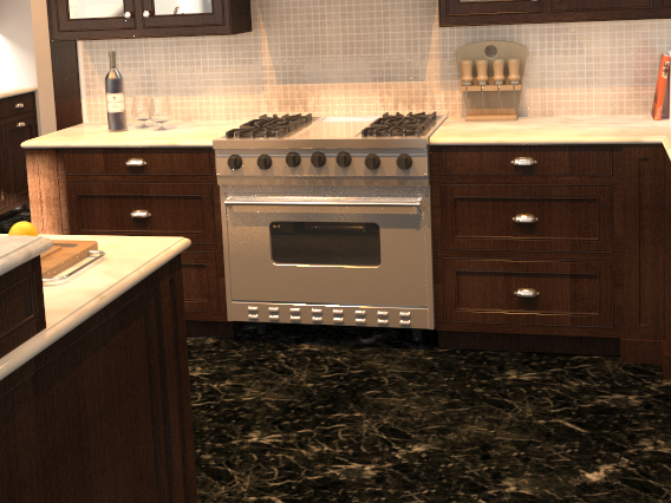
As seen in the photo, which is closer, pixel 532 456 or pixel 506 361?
pixel 532 456

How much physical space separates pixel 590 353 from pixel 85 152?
2.32 metres

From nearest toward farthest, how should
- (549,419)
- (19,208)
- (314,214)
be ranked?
(549,419) → (314,214) → (19,208)

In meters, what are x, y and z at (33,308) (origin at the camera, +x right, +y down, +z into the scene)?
(-0.58, 0.11, 2.00)

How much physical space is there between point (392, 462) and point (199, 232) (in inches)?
60.2

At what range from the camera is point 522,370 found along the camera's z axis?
4232 millimetres

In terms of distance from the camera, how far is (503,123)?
4525 millimetres

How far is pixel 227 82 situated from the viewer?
4988 millimetres

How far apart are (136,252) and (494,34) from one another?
2.57 metres

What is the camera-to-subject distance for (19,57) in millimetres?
7366

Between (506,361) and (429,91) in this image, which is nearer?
(506,361)

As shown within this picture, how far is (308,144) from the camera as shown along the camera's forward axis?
4273 mm

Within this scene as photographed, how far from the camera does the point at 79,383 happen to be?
2248 millimetres

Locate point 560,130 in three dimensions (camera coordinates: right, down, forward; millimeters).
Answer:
(915, -495, 4258)

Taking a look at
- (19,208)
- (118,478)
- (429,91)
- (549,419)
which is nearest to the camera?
(118,478)

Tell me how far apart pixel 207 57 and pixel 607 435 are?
2.56 metres

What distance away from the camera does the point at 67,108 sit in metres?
5.21

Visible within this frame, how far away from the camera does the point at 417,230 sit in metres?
4.33

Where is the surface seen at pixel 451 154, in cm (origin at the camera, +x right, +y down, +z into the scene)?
(47, -40, 423)

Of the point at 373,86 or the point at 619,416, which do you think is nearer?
the point at 619,416

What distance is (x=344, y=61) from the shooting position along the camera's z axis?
484 cm

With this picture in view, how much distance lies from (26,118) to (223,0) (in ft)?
10.6

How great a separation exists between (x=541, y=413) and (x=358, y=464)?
0.75 meters
